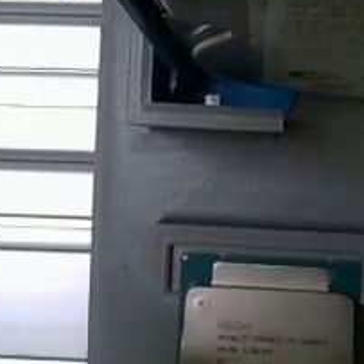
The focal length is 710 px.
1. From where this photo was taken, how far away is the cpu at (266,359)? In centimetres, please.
approximately 17.1cm
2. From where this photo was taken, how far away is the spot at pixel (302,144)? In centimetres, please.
approximately 18.2cm
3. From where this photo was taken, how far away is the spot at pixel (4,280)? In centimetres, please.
approximately 19.9cm
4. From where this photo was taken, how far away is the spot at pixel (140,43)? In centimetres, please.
approximately 14.6cm
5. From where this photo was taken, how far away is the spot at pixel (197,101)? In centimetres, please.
approximately 17.0cm
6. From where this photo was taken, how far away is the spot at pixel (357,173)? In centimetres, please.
approximately 18.1cm
